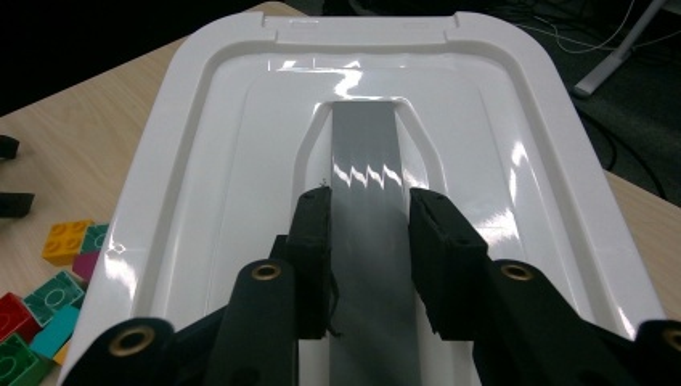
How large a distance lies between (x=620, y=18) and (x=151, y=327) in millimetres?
2259

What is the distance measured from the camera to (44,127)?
0.40 meters

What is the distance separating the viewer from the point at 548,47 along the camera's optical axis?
1635mm

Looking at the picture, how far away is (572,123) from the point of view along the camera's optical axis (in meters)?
0.16

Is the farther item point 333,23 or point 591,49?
point 591,49

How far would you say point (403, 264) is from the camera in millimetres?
106

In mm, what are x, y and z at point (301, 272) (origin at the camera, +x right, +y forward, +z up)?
(-8, 76, -17)

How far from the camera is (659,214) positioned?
1.118 ft

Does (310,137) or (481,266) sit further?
(310,137)

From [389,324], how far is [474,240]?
0.114 feet

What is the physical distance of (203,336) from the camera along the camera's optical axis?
64 mm

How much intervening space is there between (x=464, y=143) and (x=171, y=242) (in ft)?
0.45

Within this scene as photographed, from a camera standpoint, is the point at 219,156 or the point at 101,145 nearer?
the point at 219,156

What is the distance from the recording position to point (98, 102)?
421mm

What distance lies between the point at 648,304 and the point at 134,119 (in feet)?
1.51

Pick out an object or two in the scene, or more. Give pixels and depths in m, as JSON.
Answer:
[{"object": "white bin lid", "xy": [272, 134], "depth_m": 0.171}, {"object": "grey handle", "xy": [365, 169], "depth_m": 0.139}]

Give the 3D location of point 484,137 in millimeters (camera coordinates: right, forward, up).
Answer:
(71, 170, 27)

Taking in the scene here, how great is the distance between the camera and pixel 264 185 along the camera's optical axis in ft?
0.51
